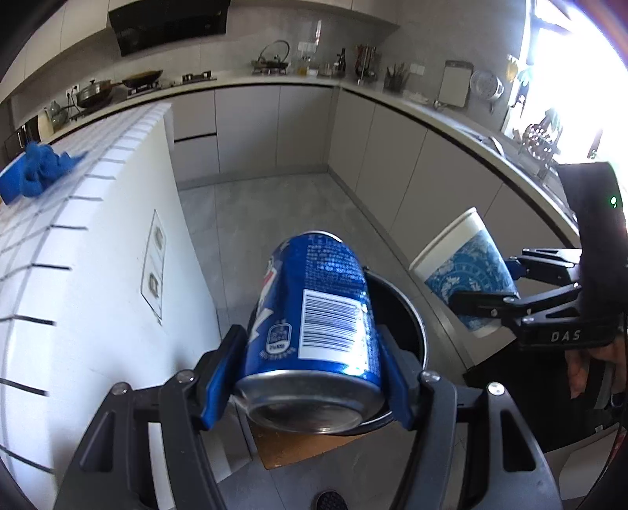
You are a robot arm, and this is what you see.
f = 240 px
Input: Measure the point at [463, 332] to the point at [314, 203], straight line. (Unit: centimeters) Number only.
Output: 120.7
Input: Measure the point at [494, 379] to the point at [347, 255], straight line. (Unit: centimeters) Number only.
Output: 106.5
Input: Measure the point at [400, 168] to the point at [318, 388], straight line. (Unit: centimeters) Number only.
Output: 123.3
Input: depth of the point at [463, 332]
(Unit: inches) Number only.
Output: 34.9
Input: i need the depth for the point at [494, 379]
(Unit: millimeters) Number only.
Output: 695
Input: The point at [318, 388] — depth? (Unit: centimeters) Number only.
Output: 7.7
